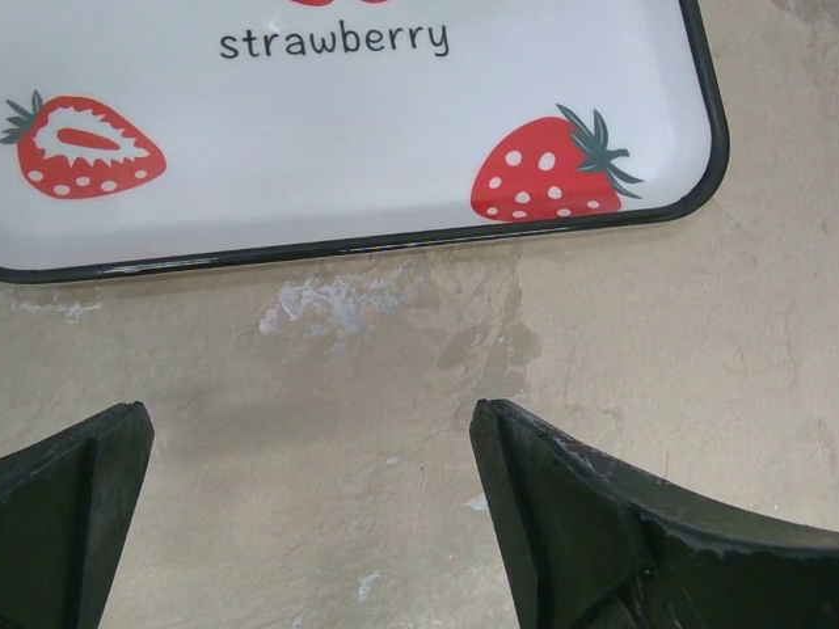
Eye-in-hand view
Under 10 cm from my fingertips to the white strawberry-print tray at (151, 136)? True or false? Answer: false
